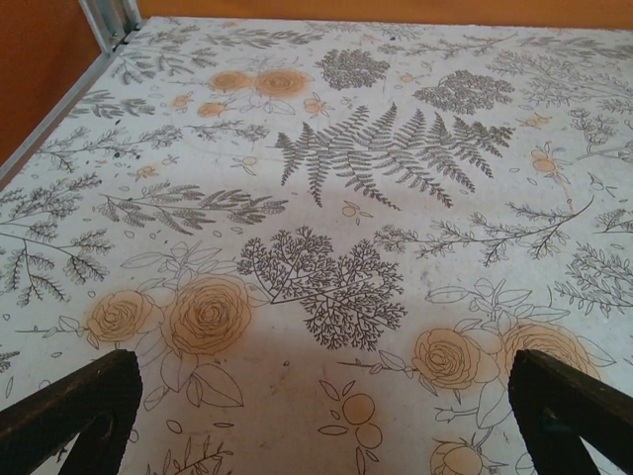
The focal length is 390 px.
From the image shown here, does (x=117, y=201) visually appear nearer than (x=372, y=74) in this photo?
Yes

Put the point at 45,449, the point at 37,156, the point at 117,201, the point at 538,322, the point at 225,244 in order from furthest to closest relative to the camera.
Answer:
the point at 37,156, the point at 117,201, the point at 225,244, the point at 538,322, the point at 45,449

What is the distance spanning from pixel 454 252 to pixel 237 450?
0.133 meters

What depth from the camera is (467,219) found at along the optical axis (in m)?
0.208

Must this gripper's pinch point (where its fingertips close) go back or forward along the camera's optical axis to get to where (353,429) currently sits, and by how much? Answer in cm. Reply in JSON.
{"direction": "forward", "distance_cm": 5.0}

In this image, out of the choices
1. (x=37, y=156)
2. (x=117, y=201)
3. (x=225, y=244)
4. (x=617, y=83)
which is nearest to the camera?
(x=225, y=244)

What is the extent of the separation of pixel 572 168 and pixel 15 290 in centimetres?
31.3

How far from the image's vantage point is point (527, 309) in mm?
174

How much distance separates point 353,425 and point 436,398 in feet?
0.113

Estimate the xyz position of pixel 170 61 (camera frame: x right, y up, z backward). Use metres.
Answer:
(-0.124, 0.148, -0.324)

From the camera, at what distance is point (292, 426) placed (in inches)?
5.77

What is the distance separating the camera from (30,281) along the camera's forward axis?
0.624ft

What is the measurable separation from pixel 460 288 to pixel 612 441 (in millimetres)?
121

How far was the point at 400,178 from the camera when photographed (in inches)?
9.02

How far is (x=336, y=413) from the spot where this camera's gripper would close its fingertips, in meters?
0.064

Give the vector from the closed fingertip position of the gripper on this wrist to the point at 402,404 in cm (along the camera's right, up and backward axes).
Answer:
(3.2, -3.3, -5.5)

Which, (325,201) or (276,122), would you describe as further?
(276,122)

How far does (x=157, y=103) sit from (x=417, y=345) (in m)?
0.249

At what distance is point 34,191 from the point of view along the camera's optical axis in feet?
0.755

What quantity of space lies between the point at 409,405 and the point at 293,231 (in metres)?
0.101

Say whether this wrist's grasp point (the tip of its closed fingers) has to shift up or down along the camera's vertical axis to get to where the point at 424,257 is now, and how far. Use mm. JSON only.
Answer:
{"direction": "up", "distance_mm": 22}

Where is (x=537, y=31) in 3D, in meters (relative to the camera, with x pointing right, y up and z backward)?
(0.198, 0.184, -0.343)

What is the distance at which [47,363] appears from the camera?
0.164 m

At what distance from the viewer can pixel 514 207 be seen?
0.698 ft

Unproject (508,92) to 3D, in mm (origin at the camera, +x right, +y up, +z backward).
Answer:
(142, 106, -283)

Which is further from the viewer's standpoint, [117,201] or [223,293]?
[117,201]

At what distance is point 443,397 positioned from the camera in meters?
0.152
